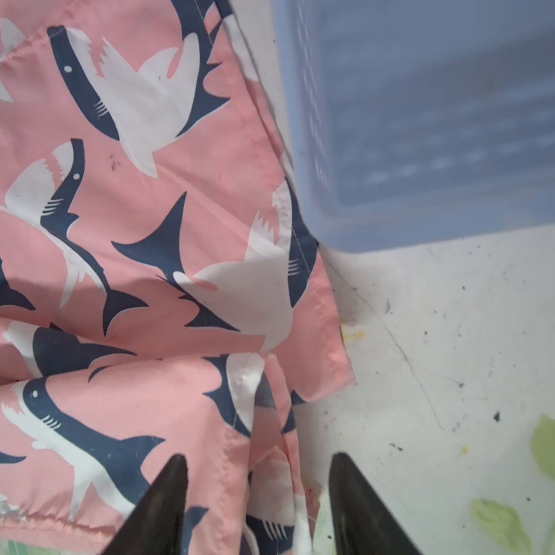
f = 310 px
From the end effector fingertips to the pink garment at (80, 305) it is 208 millimetres.
